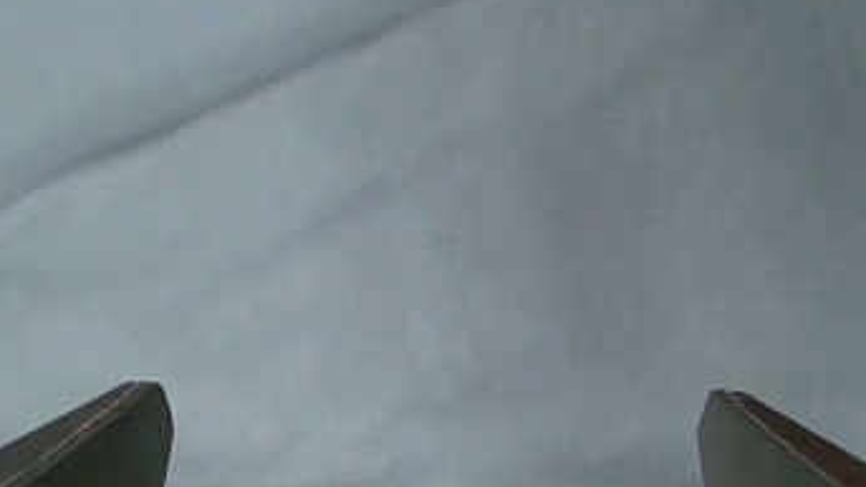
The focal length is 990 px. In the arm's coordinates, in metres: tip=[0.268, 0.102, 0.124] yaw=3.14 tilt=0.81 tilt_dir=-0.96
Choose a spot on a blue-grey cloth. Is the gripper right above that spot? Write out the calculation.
Blue-grey cloth: at (445, 82)
Spot straight below the gripper: (667, 273)
Offset right in the picture ~ -0.061 m
Offset up in the picture ~ 0.044 m
Picture right, in the arm's axes = (cos(yaw), sin(yaw)) = (cos(3.14), sin(3.14)) = (-1.000, 0.002)
Picture up, in the arm's axes = (-sin(yaw), cos(yaw)) = (-0.002, -1.000)
Move = offset right * picture right + offset up * picture up = -0.061 * (-1.000, 0.002) + 0.044 * (-0.002, -1.000) = (0.061, -0.044) m
New position = tip + move = (0.268, 0.102) + (0.061, -0.044) = (0.329, 0.058) m
Length of the move = sqrt(0.061**2 + (-0.044)**2) = 0.075 m
Lined up (within 0.02 m)? 0.075 >= 0.02, so no
